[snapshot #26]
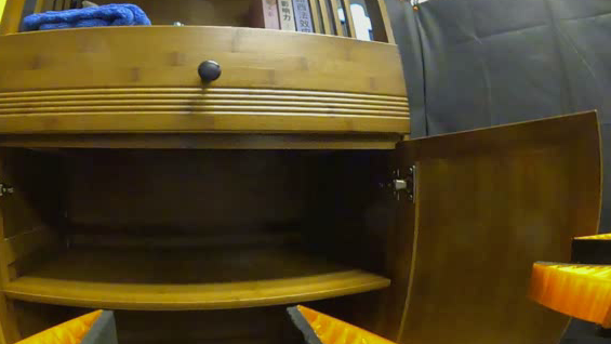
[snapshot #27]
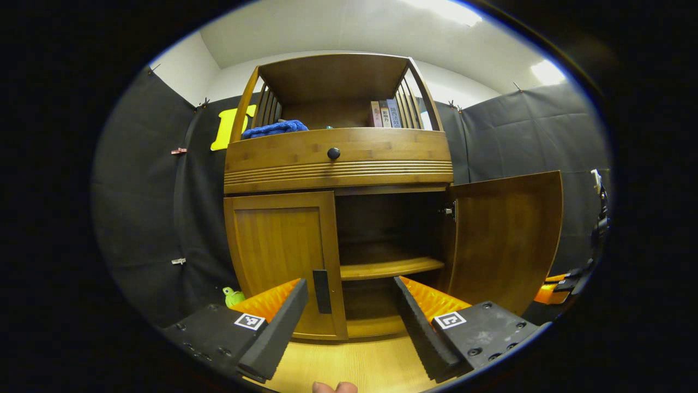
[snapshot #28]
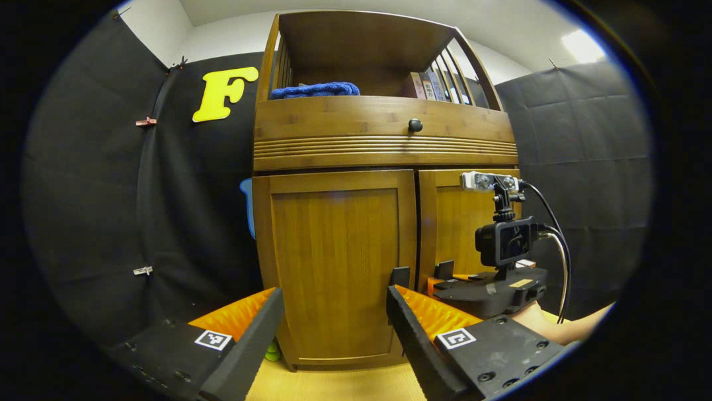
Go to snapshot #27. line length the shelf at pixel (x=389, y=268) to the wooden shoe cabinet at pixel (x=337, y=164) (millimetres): 308
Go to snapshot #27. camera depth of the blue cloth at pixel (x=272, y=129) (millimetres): 416
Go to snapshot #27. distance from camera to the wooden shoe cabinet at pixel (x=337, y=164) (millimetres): 367
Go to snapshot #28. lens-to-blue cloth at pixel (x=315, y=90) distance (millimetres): 383
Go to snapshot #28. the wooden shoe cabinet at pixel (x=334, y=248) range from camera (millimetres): 356
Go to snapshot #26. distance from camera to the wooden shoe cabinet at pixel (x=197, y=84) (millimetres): 377
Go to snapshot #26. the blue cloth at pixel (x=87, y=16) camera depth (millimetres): 366
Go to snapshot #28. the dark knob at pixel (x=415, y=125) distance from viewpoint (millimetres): 343
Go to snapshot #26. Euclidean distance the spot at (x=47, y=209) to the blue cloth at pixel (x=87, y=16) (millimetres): 408
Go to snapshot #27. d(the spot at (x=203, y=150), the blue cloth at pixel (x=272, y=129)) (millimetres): 719
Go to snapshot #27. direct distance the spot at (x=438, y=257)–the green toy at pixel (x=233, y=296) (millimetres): 716
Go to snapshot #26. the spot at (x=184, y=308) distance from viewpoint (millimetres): 367
